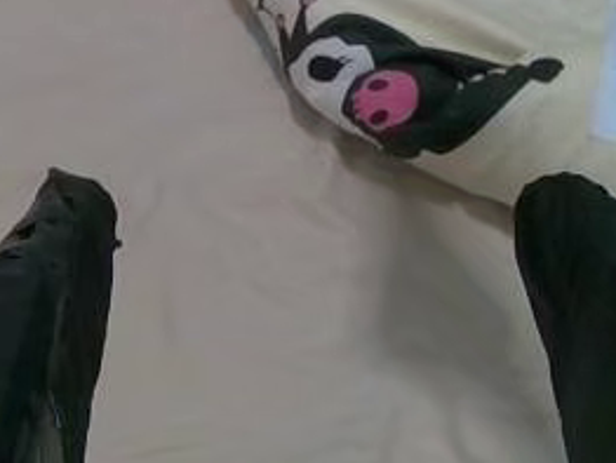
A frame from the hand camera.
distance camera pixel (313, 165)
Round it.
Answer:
59cm.
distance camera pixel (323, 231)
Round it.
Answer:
56cm.
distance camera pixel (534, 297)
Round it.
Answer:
11cm.
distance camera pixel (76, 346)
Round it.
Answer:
8cm.
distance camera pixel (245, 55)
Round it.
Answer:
64cm.
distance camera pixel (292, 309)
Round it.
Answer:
52cm.
